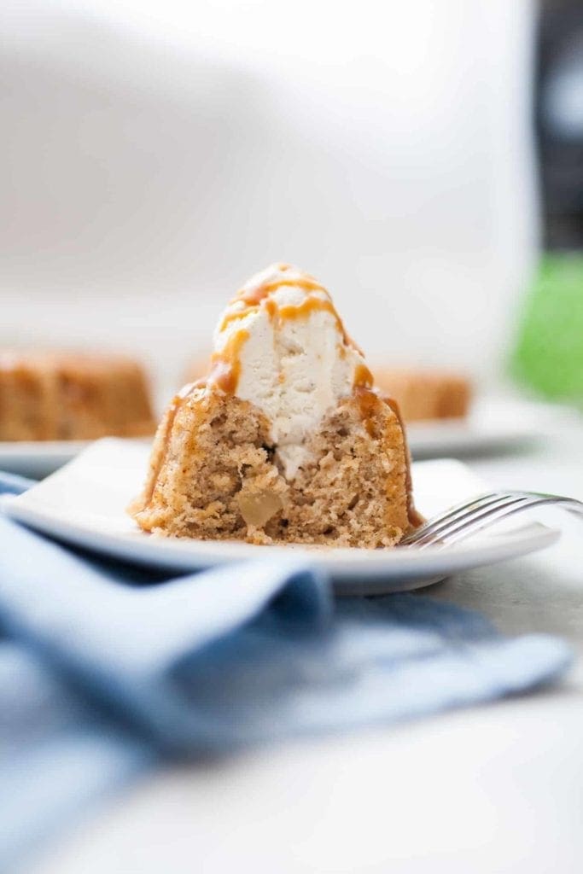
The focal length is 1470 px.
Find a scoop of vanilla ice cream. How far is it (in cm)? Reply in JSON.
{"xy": [291, 366], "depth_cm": 45.4}
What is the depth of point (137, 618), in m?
0.333
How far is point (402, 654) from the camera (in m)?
0.348
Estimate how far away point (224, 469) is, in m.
0.455
